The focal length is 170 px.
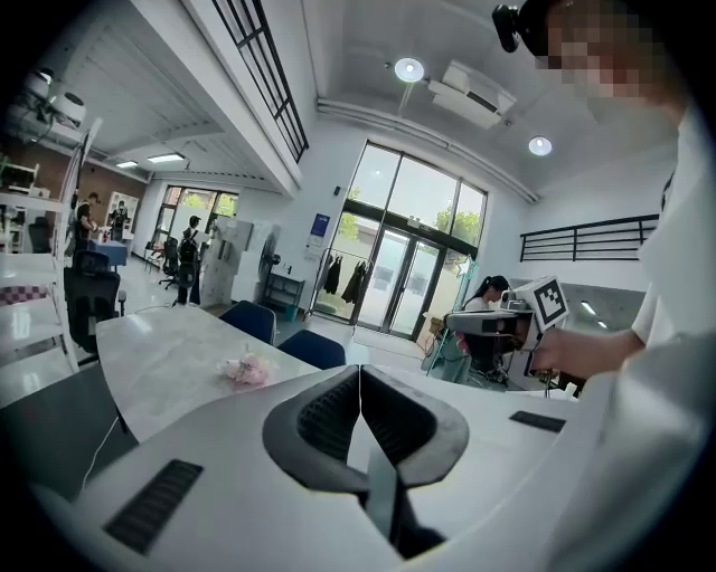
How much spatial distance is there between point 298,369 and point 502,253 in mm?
5357

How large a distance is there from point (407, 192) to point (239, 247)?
4.091 metres

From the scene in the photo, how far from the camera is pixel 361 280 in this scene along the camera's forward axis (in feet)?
11.339

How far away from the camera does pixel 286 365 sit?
0.714 m

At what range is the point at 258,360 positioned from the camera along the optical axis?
0.560 metres

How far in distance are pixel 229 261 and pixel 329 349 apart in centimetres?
340.3

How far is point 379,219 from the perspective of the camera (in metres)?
3.812

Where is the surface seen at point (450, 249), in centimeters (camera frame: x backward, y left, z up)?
(-399.9, -234.9, 91.7)

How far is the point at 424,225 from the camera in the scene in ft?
12.786

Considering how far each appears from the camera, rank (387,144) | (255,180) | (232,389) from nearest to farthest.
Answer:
(232,389), (255,180), (387,144)

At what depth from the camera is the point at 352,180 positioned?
361.8 centimetres

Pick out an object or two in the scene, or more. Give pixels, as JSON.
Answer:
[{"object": "tall glass doors", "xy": [402, 267]}]

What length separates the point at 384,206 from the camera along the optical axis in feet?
12.543

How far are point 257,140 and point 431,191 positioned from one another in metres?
4.009

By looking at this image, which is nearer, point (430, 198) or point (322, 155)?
point (322, 155)

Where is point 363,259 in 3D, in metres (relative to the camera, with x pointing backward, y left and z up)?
(-3.762, -0.089, 0.573)

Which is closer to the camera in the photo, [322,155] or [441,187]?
[322,155]

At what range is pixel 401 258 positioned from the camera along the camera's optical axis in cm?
396.0
